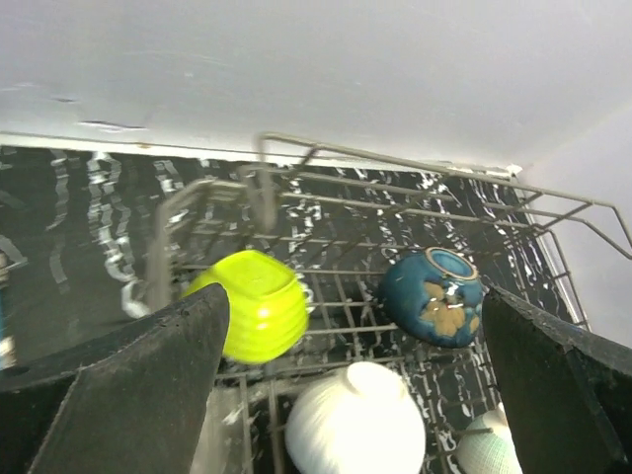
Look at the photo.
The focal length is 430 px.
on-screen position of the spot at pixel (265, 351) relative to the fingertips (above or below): below
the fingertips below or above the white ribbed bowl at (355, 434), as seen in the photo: above
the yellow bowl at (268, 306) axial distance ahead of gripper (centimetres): 9.2
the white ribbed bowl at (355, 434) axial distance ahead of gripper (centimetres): 1.0
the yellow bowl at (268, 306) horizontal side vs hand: left
